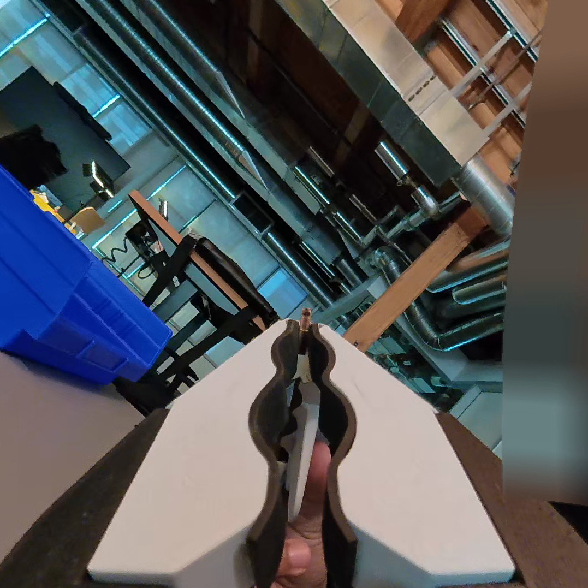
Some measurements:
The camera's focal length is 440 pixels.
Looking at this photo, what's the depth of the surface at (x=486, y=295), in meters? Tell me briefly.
That's 3.06 metres.

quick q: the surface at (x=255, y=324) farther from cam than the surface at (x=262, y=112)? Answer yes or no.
No

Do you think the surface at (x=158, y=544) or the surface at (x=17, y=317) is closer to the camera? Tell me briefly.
The surface at (x=158, y=544).

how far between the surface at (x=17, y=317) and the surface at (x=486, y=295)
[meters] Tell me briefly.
3.12 metres

